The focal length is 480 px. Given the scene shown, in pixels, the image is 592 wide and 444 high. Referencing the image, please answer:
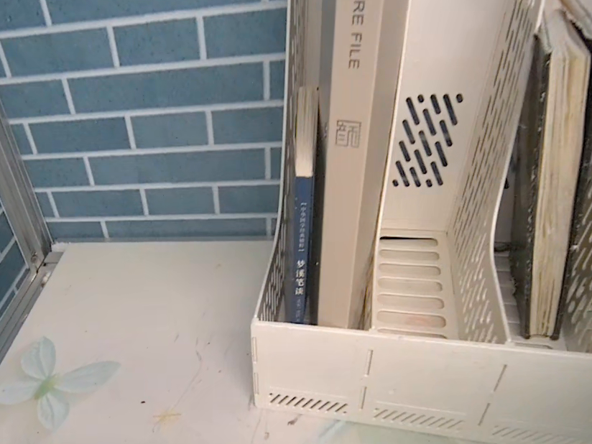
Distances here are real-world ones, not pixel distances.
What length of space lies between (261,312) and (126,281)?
0.225 meters

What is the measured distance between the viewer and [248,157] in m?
0.586

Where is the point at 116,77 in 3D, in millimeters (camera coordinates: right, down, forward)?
(-200, -146, 545)

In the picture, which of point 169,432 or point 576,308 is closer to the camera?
point 169,432

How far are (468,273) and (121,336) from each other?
0.330m

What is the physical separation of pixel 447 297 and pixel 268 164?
0.238 metres

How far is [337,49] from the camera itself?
0.259 metres

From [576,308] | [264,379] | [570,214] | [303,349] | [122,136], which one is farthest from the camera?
[122,136]

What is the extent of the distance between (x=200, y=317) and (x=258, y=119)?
21.7 cm

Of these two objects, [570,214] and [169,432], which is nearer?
[169,432]

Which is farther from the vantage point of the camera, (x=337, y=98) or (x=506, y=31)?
(x=506, y=31)

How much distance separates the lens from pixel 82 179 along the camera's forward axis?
1.974ft

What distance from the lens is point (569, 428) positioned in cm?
34.8

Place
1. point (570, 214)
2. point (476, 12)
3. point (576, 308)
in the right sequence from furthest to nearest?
point (476, 12)
point (576, 308)
point (570, 214)

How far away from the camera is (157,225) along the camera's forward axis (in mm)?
631

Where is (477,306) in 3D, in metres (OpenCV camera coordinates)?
(0.140, 0.067, 0.416)

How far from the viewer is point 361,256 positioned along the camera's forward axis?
0.331 m

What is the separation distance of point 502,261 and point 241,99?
0.299 meters

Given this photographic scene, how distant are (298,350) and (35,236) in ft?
1.443

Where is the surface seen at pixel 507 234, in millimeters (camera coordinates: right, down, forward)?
(175, 16, 464)

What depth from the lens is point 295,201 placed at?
0.304 meters

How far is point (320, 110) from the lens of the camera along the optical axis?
31.5 centimetres

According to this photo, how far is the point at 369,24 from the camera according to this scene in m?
0.252
